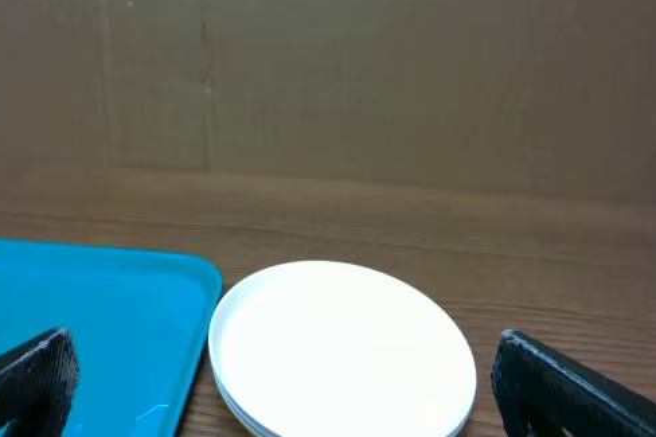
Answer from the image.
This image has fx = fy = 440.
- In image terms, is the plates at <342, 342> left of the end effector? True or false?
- False
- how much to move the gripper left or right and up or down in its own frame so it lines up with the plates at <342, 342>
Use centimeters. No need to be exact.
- 5 cm right, then 18 cm down
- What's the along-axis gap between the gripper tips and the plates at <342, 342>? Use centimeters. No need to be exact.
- 19 cm
